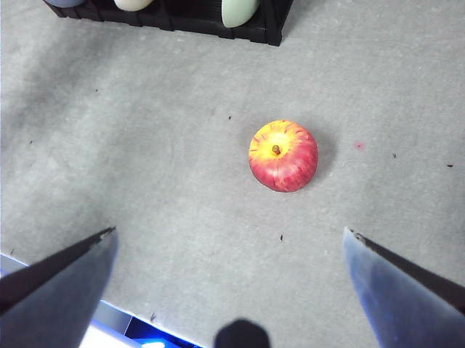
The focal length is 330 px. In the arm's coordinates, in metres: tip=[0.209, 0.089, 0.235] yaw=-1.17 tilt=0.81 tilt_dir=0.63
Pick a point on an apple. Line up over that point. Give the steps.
Apple: pixel (283, 155)
Spot straight below the gripper: (286, 284)
Gap right in the image ~ 0.008 m
Gap up in the image ~ 0.115 m
Image right, in the arm's axes = (cos(yaw), sin(yaw)) = (cos(-1.17), sin(-1.17)) = (0.390, -0.921)
Image up, in the arm's axes = (-sin(yaw), cos(yaw)) = (0.921, 0.390)
Move = gap right * image right + gap up * image up = 0.008 * (0.390, -0.921) + 0.115 * (0.921, 0.390) = (0.109, 0.037) m
New position = tip + move = (0.209, 0.089) + (0.109, 0.037) = (0.318, 0.126) m
Length of the move = sqrt(0.109**2 + 0.037**2) = 0.115 m
Already lined up (within 0.02 m)? 0.115 >= 0.02, so no
